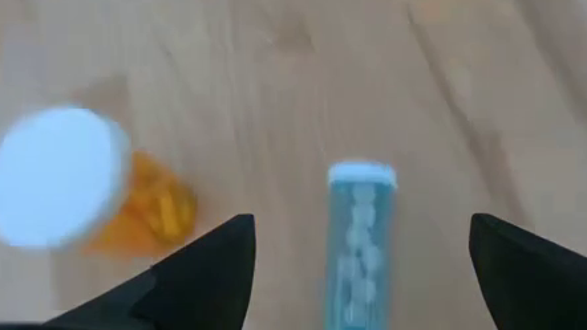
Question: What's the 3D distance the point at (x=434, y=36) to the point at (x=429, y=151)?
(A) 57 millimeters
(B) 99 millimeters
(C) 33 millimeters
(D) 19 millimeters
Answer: (A)

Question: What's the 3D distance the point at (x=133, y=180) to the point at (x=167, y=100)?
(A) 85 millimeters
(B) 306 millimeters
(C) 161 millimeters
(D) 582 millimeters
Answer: (A)

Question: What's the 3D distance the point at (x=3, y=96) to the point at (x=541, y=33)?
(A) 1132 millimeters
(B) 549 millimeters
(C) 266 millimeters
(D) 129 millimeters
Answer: (C)

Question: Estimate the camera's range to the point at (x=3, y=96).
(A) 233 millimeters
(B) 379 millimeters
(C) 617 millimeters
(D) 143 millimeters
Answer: (A)

